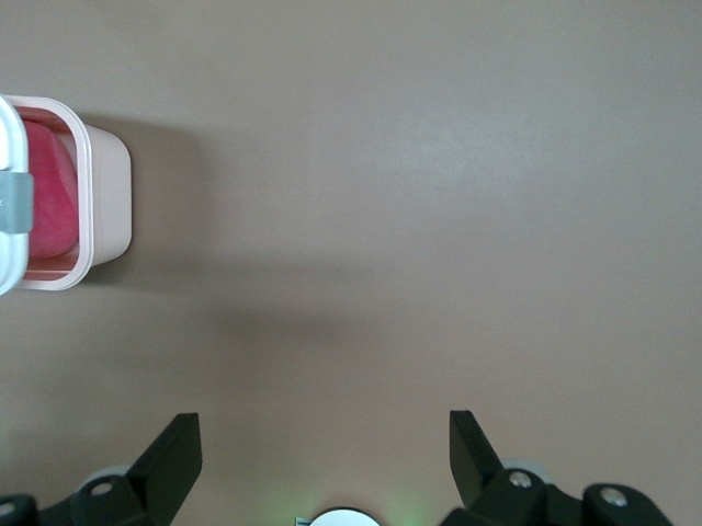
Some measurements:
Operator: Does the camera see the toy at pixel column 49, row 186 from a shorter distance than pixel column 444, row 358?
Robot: yes
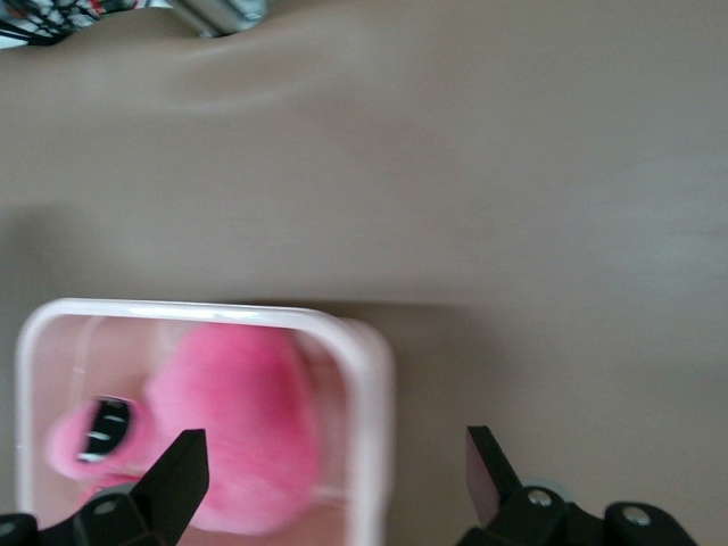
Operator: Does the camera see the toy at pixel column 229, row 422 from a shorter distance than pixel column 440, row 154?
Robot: yes
